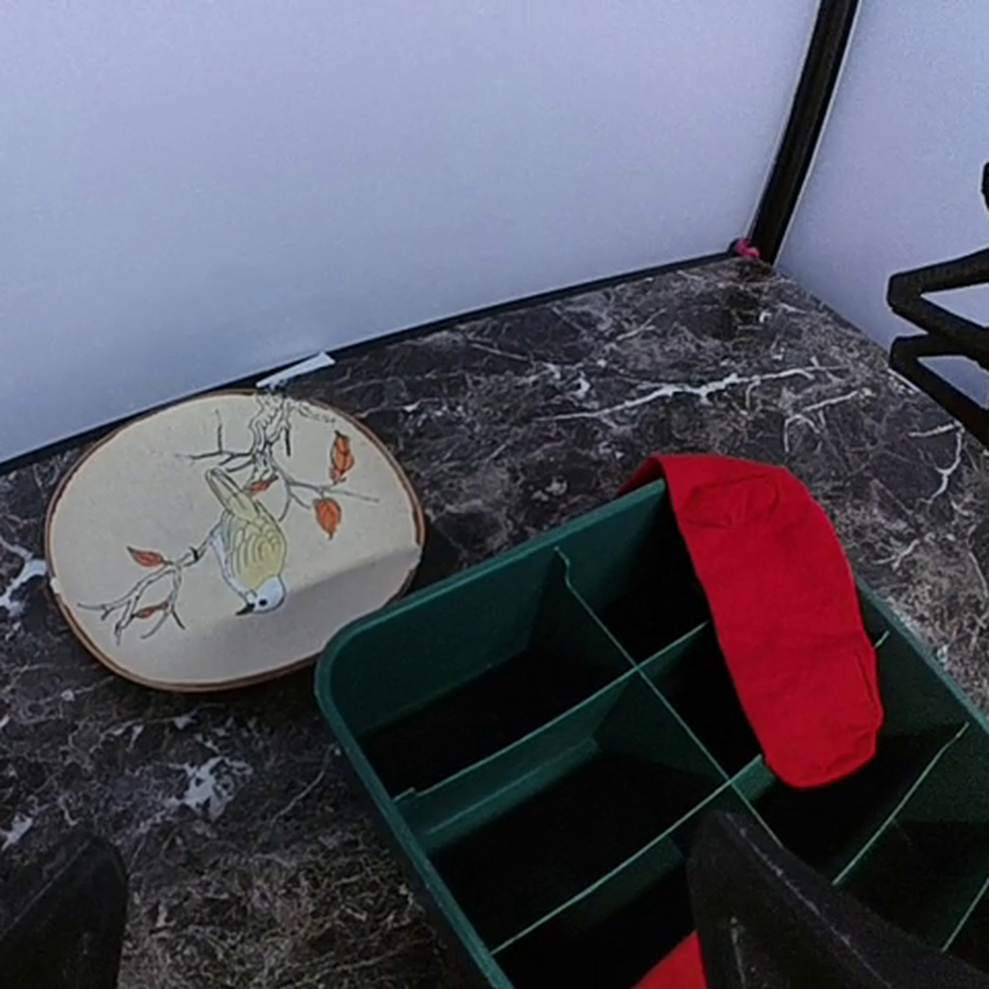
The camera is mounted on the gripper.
**If I push the red fabric at [765, 547] from its left side, will it move toward the centre or away from the centre of the photo?**
away from the centre

**Suppose the image is mirrored across its vertical midline. Is the red fabric at [765, 547] then left or right of centre?**
left

**When adding a border on one side to centre the bird drawing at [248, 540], which side is left without a border, right or left?**
right

